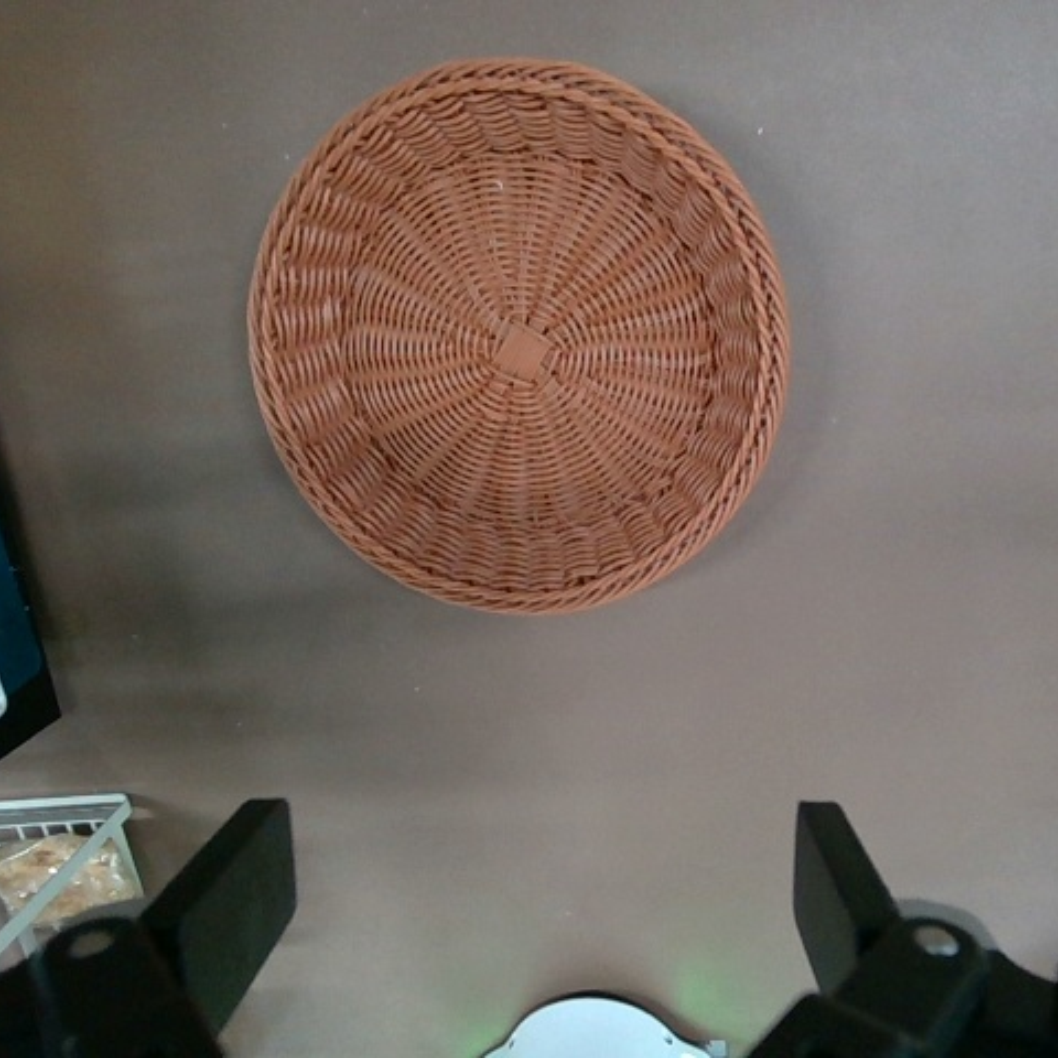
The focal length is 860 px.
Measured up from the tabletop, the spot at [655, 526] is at 35 mm.
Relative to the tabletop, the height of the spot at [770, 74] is 0 mm.
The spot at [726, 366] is 26 mm above the tabletop.
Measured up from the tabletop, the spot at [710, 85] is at 0 mm.
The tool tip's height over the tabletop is 380 mm.
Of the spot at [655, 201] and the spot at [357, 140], the spot at [357, 140] is higher.
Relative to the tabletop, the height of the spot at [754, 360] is 49 mm.
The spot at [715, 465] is 41 mm above the tabletop.
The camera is 517 mm above the tabletop.
